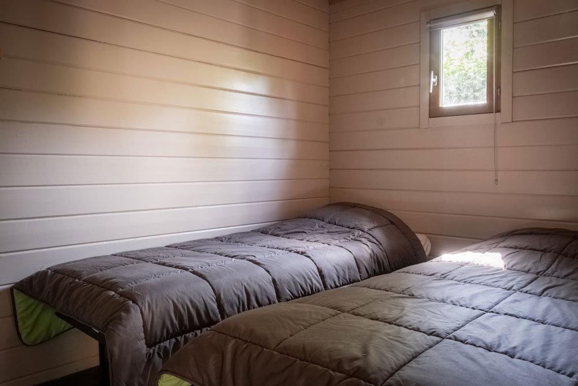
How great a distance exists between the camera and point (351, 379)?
3.66 ft

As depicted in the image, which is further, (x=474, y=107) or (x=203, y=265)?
(x=474, y=107)

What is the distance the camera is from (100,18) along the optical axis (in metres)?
2.41

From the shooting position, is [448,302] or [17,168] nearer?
[448,302]

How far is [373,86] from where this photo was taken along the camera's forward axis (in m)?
3.58

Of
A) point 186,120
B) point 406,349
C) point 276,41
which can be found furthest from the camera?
point 276,41

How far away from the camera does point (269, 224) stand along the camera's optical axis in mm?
3367

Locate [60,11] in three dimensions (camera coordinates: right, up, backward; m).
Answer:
(-1.11, 0.88, -2.27)

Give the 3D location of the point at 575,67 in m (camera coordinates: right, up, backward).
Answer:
(1.65, 0.72, -2.67)

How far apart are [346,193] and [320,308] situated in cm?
226

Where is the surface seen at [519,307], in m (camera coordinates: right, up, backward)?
(0.79, -0.39, -1.59)

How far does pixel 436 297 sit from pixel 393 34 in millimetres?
2364

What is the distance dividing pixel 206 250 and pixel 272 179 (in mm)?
1080

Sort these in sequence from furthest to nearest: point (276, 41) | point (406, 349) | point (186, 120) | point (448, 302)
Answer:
point (276, 41), point (186, 120), point (448, 302), point (406, 349)

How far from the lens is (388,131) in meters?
3.50

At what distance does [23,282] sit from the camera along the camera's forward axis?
2115mm

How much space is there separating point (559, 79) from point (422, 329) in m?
2.10

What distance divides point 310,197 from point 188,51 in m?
1.49

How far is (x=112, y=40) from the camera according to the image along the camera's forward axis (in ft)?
8.08

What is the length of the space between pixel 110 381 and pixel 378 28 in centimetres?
302

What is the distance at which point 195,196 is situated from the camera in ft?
9.48

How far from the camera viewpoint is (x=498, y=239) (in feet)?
8.57

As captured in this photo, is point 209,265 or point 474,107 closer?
point 209,265
